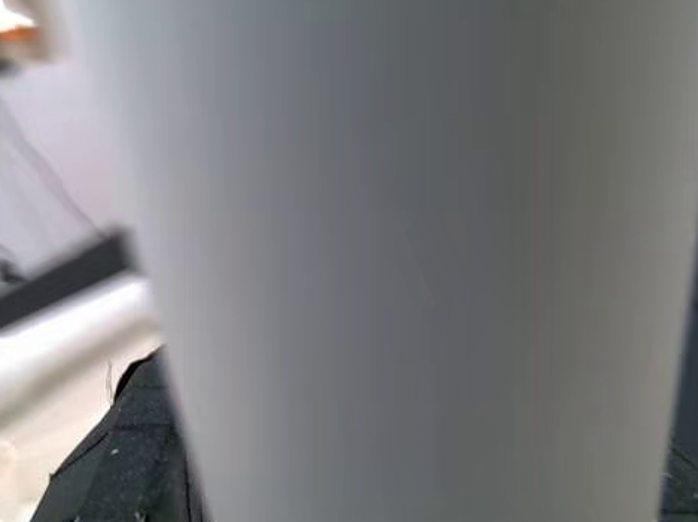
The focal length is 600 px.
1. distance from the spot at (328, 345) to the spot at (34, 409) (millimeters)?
roughly 337 millimeters
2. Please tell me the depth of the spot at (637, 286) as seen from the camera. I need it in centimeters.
roughly 5.1 centimeters
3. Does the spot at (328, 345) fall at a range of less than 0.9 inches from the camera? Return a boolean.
false
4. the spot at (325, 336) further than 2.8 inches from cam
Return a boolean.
false
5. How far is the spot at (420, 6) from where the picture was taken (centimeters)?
roughly 4.1 centimeters
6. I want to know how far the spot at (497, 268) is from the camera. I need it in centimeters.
roughly 4.7 centimeters
